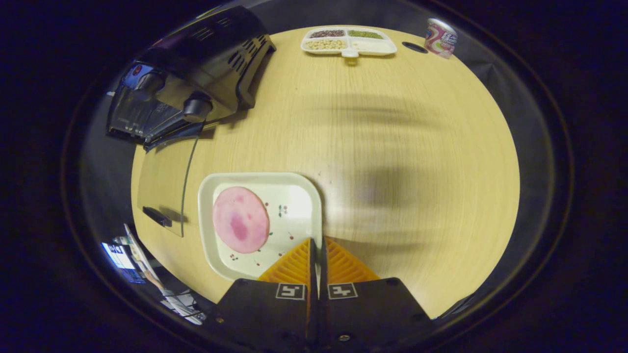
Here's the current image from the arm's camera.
more distant: point [350, 278] or point [219, 86]	point [219, 86]
point [219, 86] distance from the white square plate seen at [294, 205]	165 mm
3D distance between point [371, 119] and point [287, 168]	103 mm
depth of the white square plate seen at [294, 205]	149 mm
point [333, 96] depth	154 mm
direct distance point [339, 176]–point [364, 189]	27 mm
